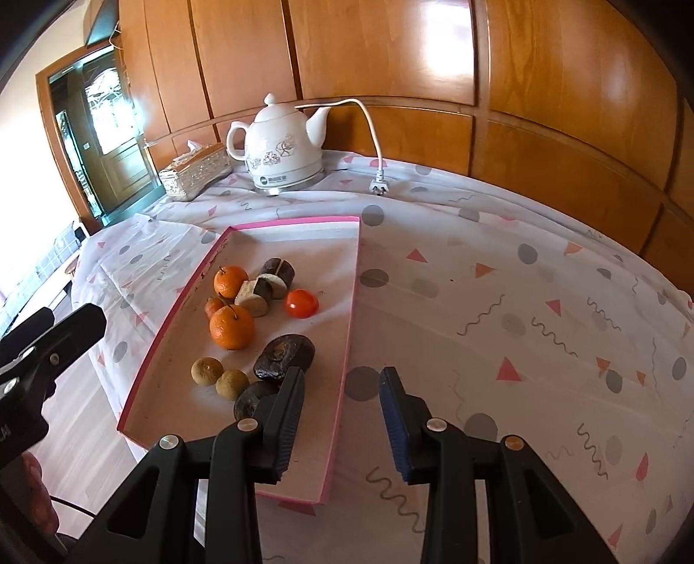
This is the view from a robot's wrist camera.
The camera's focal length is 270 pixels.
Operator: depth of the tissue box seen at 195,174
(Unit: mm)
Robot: 538 millimetres
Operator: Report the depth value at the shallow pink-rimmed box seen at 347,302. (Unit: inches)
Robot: 10.3 inches
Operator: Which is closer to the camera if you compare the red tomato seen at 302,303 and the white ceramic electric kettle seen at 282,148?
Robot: the red tomato
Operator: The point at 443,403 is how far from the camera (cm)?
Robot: 18.9 centimetres
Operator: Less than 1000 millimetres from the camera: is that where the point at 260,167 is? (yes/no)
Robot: yes
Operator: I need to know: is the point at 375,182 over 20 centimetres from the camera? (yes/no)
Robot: yes
